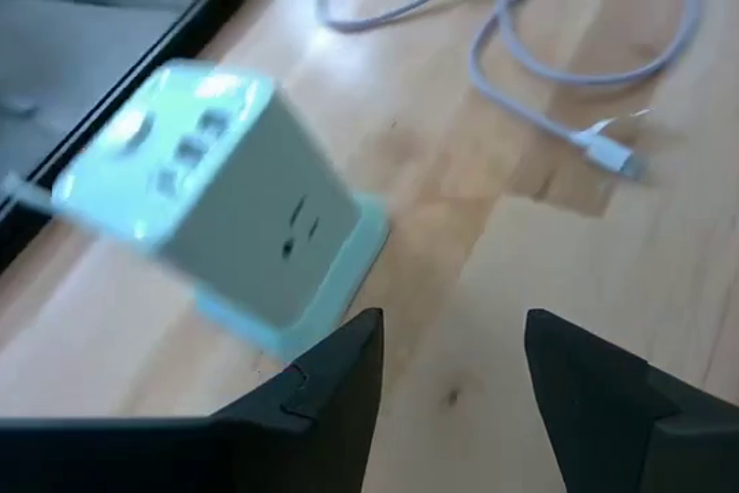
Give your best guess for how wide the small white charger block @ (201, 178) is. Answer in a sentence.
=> To grasp the small white charger block @ (201, 178), the gripper must open about 6.1 cm.
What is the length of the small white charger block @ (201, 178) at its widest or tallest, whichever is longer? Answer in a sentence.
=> At its longest, the small white charger block @ (201, 178) measures roughly 10.8 cm.
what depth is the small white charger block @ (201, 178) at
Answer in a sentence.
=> From where the picture was taken, the small white charger block @ (201, 178) is about 12.7 cm away.
